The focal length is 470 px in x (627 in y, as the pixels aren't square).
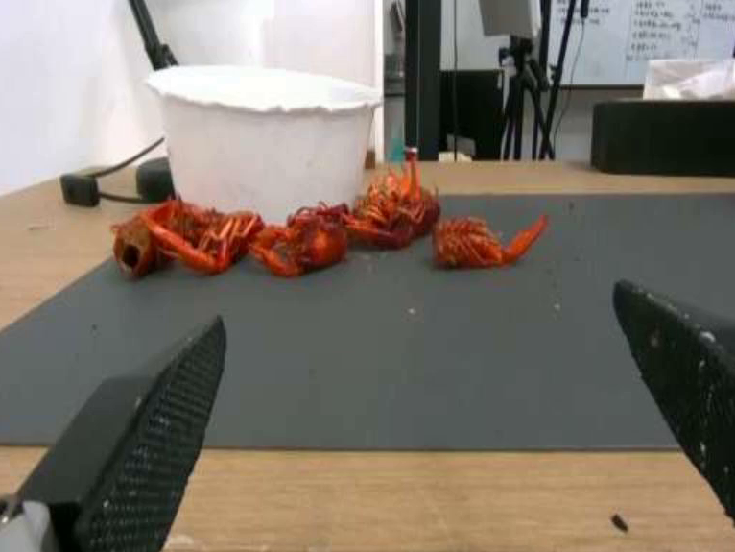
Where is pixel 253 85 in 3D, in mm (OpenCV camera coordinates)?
(-134, -168, 554)

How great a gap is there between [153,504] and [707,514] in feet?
0.57

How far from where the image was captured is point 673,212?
47.9 centimetres

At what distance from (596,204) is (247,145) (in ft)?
1.21

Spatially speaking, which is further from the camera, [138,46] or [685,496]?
[138,46]

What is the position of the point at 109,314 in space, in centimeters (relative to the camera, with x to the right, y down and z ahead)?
(-16.2, 1.8, 29.8)

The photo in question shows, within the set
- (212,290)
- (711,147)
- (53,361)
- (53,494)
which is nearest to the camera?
(53,494)

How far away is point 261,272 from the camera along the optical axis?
35.1 cm

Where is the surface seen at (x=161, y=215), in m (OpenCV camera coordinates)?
(-0.176, -0.039, 0.405)

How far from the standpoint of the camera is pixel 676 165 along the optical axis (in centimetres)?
64.1

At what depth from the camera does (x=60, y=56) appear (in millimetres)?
748

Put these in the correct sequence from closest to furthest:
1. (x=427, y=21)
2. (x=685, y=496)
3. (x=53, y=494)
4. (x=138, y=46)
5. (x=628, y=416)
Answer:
(x=53, y=494)
(x=685, y=496)
(x=628, y=416)
(x=138, y=46)
(x=427, y=21)

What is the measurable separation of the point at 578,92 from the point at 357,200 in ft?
7.87

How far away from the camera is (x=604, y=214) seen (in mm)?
475

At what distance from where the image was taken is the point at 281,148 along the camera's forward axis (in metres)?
0.39

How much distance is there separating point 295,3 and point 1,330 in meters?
0.54

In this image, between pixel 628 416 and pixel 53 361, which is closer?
pixel 628 416

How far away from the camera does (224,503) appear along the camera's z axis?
0.552 feet

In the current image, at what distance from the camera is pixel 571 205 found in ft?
1.67

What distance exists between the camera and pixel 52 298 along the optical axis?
0.32 meters

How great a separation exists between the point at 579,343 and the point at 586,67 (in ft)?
8.23

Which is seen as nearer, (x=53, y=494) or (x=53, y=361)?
(x=53, y=494)

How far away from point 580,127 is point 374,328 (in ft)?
8.70
